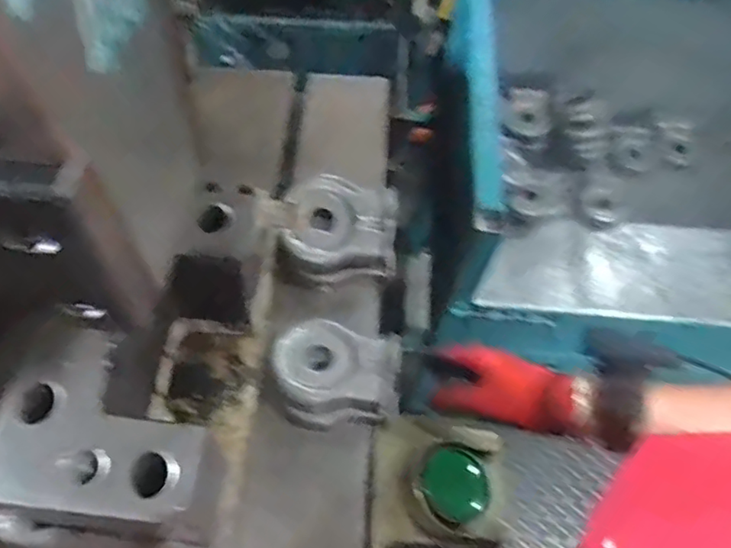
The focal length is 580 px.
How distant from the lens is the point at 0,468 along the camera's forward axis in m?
0.322

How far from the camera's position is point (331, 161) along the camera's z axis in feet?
2.699

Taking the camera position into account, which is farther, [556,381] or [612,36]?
[612,36]

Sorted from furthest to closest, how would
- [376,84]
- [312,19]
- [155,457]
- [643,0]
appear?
[312,19]
[643,0]
[376,84]
[155,457]

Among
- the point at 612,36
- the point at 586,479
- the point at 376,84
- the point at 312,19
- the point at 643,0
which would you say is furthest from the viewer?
the point at 312,19

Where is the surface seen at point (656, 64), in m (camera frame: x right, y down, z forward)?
(0.614, -0.448, 1.308)

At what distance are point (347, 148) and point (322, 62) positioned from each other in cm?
113.3

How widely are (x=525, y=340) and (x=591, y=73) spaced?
0.704 meters

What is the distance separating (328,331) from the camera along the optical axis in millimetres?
604

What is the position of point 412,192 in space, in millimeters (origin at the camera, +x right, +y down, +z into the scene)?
(131, -237, 1712)

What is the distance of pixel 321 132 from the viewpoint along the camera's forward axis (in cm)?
81.2

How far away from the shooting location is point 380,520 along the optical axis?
0.558m

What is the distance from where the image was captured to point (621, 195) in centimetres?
140.6

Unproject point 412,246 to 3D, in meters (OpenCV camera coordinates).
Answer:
(0.131, -0.079, 1.713)

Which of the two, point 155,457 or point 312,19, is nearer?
point 155,457

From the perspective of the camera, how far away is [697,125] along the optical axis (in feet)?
4.167

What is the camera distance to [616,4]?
1.116 meters

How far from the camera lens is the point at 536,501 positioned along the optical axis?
0.514 m

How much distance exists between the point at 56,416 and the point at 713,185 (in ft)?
4.779

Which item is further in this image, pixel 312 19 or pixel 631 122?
pixel 312 19

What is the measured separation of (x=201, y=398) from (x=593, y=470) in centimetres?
36.0

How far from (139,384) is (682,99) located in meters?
1.393

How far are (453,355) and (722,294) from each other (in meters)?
0.836
